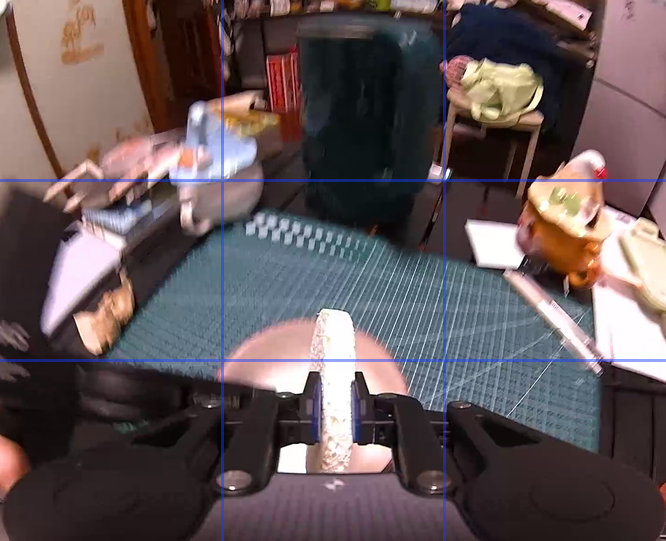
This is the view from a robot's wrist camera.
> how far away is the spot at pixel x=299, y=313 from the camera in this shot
It's roughly 30.1 centimetres from the lens.
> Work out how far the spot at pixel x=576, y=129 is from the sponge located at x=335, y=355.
My estimate is 170.7 centimetres.
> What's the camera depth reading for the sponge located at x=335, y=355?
About 12.4 centimetres from the camera.
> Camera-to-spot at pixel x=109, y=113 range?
Looks like 137.5 centimetres.
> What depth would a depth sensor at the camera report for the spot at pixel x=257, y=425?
It's 7.3 centimetres away.
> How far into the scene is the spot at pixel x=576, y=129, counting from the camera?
Depth: 118.4 centimetres.
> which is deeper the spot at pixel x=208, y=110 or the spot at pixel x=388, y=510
Probably the spot at pixel x=208, y=110.
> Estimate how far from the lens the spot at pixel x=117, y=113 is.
Roughly 142.5 centimetres from the viewpoint.
